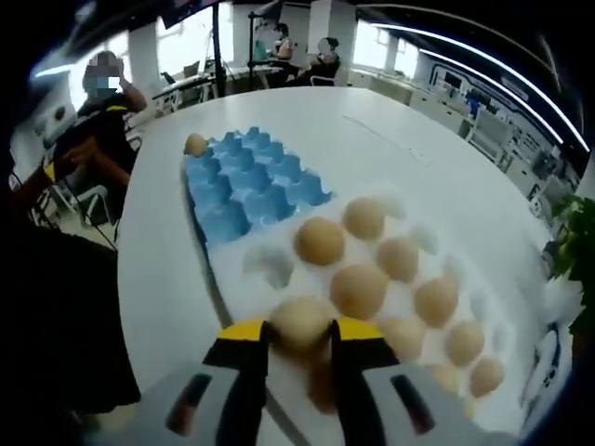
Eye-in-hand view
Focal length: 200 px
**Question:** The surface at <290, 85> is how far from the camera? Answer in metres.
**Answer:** The z-distance from the camera to the surface at <290, 85> is 1.946 m.

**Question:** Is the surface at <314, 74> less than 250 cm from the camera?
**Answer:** yes

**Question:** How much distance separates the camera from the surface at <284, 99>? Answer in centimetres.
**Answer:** The surface at <284, 99> is at a depth of 58.7 cm.

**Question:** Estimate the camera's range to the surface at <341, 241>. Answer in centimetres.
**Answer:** The surface at <341, 241> is at a depth of 15.2 cm.

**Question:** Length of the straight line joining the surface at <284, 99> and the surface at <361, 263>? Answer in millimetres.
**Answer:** The surface at <284, 99> and the surface at <361, 263> sit about 672 mm from each other.

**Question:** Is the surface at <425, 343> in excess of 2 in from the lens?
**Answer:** yes

